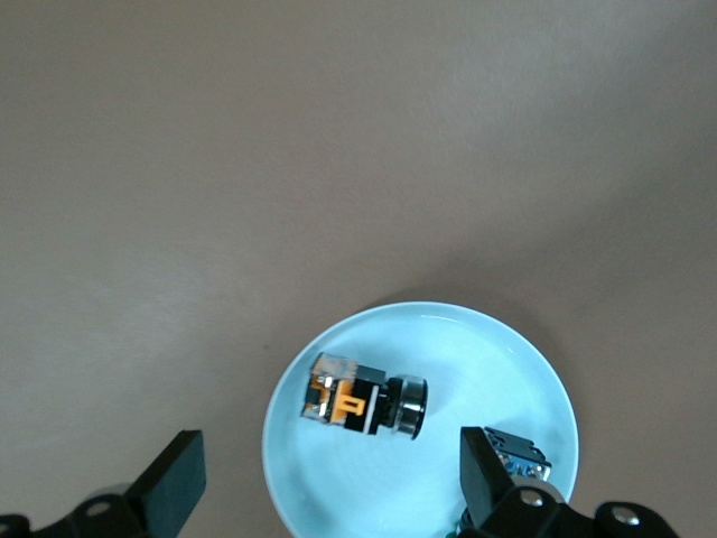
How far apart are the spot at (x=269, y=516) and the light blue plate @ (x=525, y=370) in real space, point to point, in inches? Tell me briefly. 7.5in or so.
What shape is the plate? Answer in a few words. Round, like a circle
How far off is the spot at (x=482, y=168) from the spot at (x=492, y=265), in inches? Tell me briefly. About 2.2in apart.
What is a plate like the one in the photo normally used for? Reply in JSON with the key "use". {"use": "serving or holding food"}
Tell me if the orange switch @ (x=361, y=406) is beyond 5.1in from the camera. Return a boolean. true
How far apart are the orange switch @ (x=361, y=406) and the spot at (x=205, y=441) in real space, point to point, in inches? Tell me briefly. Best guess: 4.6in.
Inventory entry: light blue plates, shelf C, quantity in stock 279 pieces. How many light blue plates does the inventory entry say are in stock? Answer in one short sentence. The entry lists 279 pieces in stock.
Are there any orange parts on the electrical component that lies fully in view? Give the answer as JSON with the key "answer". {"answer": "yes"}
